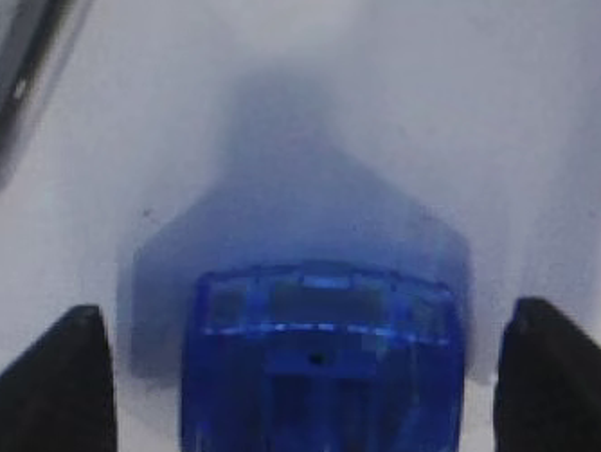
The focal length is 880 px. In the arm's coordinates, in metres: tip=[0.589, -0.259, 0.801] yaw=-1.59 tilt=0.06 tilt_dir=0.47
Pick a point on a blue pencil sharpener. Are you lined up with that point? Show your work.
Blue pencil sharpener: at (322, 391)
Where the gripper would land: (298, 327)
Gap right in the image ≈ 0.003 m
Gap up in the image ≈ -0.004 m
Image right, in the arm's axes = (cos(yaw), sin(yaw)) = (cos(-1.59), sin(-1.59)) = (-0.019, -1.000)
Image up, in the arm's axes = (-sin(yaw), cos(yaw)) = (1.000, -0.019)
Move = gap right × image right + gap up × image up = 0.003 × (-0.019, -1.000) + (-0.004) × (1.000, -0.019) = (-0.004, -0.003) m
Goal = tip + move = (0.589, -0.259) + (-0.004, -0.003) = (0.585, -0.262) m
Length of the move = √((-0.004)² + (-0.003)²) = 0.005 m
Lined up (within 0.02 m)? 0.005 < 0.02, so yes
